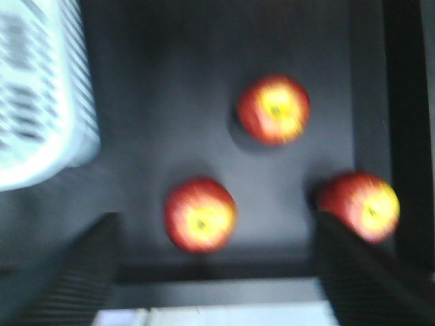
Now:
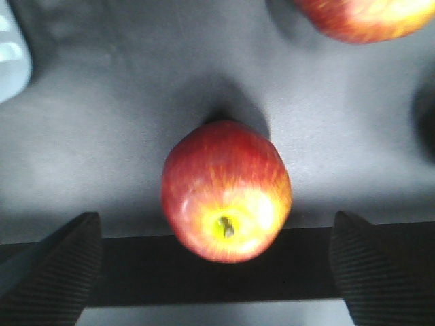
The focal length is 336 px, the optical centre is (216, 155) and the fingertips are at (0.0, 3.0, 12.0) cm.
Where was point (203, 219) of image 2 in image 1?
[190, 218]
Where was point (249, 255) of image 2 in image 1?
[212, 244]
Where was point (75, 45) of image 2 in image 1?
[122, 138]
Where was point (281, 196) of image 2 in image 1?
[232, 212]
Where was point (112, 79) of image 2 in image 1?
[139, 158]
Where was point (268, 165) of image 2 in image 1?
[226, 196]
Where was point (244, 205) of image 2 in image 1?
[212, 212]
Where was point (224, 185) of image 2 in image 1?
[204, 200]
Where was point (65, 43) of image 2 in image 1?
[116, 136]
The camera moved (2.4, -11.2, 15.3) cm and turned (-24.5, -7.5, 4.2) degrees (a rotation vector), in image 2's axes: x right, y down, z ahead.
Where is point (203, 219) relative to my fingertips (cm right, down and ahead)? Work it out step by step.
Same point in image 1: (190, 218)
Lens distortion: small
With the camera's turn undone = (190, 218) rotated by (24.5, 7.5, -4.2) degrees = (234, 72)
Disparity in y = 72 - 219 = -147 px
Pixels from centre = 72 - 155 = -83 px
Depth = (focal length × move down - pixels from centre × move ahead) / disparity = (336 × (-11.2) - (-83) × 15.3) / (-147) = (-3763.2 - (-1269.9)) / (-147) = -2493.3 / (-147) = 17.0 cm
Right of the camera = (x - centre x) × depth / focal length = (203 - 216) × 17.0 / 336 = -0.7 cm
Down from the camera = (y - centre y) × depth / focal length = (219 - 155) × 17.0 / 336 = 3.2 cm
Offset = (right, down, depth) - fingertips = (-0.7, 3.2, 17.0) - (0.0, 3.0, 12.0) = (-0.7, 0.2, 5.0) cm
Would the fingertips close on that exact spot? no
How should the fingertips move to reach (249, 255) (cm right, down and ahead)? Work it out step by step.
Same point in image 1: (212, 244)
Lens distortion: small
With the camera's turn undone = (212, 244) rotated by (24.5, 7.5, -4.2) degrees = (258, 96)
Disparity in y = 96 - 255 = -159 px
Pixels from centre = 96 - 155 = -59 px
Depth = (focal length × move down - pixels from centre × move ahead) / disparity = (336 × (-11.2) - (-59) × 15.3) / (-159) = (-3763.2 - (-902.7)) / (-159) = -2860.5 / (-159) = 18.0 cm
Right of the camera = (x - centre x) × depth / focal length = (249 - 216) × 18.0 / 336 = 1.8 cm
Down from the camera = (y - centre y) × depth / focal length = (255 - 155) × 18.0 / 336 = 5.4 cm
Offset = (right, down, depth) - fingertips = (1.8, 5.4, 18.0) - (0.0, 3.0, 12.0) = (1.8, 2.4, 6.0) cm
Would the fingertips close on that exact spot? no
